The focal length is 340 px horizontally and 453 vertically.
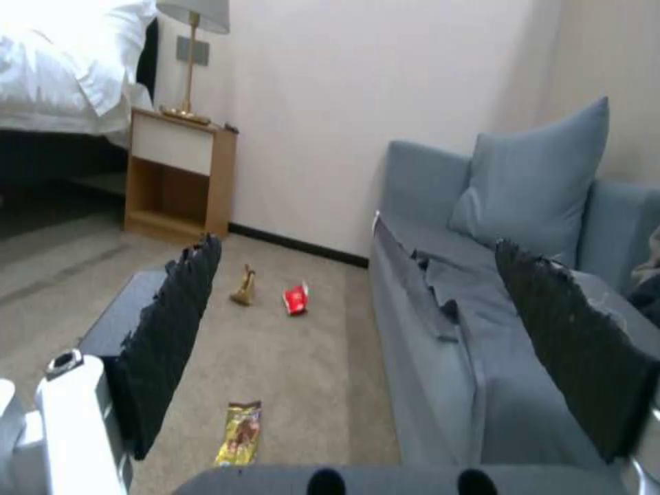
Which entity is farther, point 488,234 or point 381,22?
point 381,22

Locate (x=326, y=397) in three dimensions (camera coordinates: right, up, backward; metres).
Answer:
(-0.011, -0.300, -0.897)

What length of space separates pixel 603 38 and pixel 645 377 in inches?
70.77

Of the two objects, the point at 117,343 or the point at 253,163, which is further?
the point at 253,163

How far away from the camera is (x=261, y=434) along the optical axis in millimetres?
730

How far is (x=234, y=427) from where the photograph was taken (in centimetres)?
71.3

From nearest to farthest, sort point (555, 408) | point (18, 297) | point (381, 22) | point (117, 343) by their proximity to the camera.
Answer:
point (117, 343) → point (555, 408) → point (18, 297) → point (381, 22)

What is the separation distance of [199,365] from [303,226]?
3.695ft

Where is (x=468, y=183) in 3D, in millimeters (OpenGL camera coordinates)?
(703, 248, -1684)

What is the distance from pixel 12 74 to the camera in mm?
962

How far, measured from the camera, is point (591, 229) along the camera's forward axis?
44.25 inches

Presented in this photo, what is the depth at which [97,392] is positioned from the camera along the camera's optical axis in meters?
0.064

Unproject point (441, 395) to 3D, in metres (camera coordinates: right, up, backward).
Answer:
(0.169, -0.167, -0.503)

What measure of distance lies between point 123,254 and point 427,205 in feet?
4.591

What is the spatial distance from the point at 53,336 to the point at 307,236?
126.8cm

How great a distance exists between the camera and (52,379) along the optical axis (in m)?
0.064

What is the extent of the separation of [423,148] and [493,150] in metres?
0.333

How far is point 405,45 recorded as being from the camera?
5.799 ft

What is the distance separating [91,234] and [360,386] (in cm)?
126.2

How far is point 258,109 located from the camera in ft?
6.051

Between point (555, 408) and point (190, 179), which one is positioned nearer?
point (555, 408)

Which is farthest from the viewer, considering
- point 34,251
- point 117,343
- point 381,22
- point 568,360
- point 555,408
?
point 381,22

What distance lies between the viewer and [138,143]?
1.490 meters
